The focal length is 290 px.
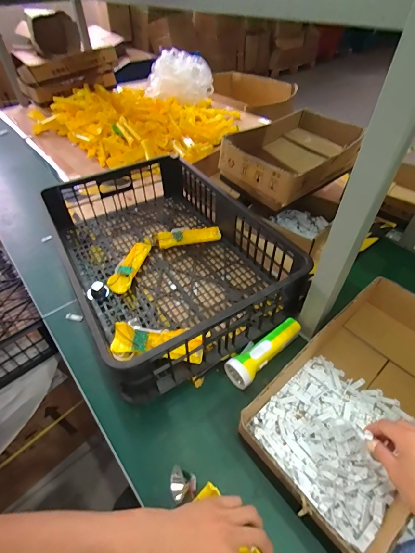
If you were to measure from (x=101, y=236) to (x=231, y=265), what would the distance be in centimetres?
37.1

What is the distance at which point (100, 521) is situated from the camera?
0.34 m

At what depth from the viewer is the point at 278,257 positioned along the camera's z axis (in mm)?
641

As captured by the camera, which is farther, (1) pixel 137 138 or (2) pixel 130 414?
(1) pixel 137 138

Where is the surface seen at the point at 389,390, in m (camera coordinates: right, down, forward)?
(0.323, 0.202, 0.520)

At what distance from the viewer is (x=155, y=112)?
1345 millimetres

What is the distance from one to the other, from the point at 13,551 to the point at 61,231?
0.68m

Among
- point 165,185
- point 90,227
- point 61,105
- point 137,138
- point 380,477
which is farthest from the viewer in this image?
point 61,105

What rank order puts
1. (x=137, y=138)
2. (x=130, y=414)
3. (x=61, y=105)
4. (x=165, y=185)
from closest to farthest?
(x=130, y=414)
(x=165, y=185)
(x=137, y=138)
(x=61, y=105)

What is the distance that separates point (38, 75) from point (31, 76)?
3.13 inches

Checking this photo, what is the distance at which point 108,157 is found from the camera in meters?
1.14

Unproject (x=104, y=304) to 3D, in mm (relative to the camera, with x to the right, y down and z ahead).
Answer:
(-226, 62, 640)

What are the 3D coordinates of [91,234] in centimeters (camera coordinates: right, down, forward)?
(-32.4, -11.8, 82.0)

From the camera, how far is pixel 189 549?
322mm

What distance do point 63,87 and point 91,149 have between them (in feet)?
1.74

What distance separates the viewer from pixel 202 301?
651mm

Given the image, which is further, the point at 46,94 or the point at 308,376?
the point at 46,94

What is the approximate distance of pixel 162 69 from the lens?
1.44m

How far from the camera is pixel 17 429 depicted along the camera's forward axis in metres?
0.77

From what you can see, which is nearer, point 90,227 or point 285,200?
point 285,200

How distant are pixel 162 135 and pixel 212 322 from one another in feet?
3.12

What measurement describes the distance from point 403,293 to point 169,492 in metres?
0.54

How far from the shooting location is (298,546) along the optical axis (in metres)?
0.39
